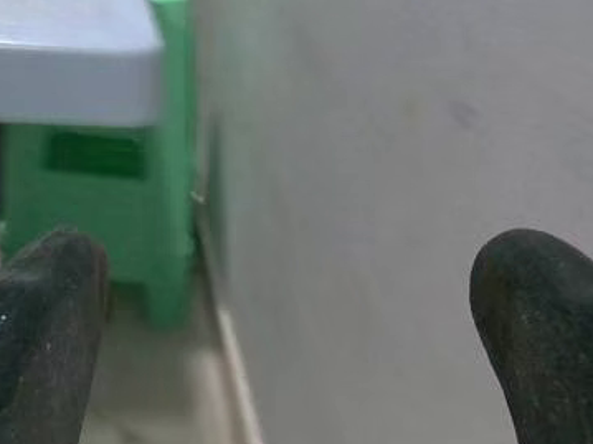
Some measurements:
The range from the camera to the point at (451, 22) is 40.9 centimeters.
As far as I can tell, the point at (96, 330) is 9.3 centimeters from the camera.
The point at (238, 312) lies at roughly 89.9 centimeters from the camera.
The z-distance from the camera to the point at (232, 7) is 93.0 centimeters.
Of the point at (420, 240) and the point at (5, 208), the one farther from the camera is the point at (5, 208).
The point at (232, 7) and the point at (233, 119) are 15.7 centimeters apart.
The photo places the point at (233, 119) at a depth of 92.3 centimeters.
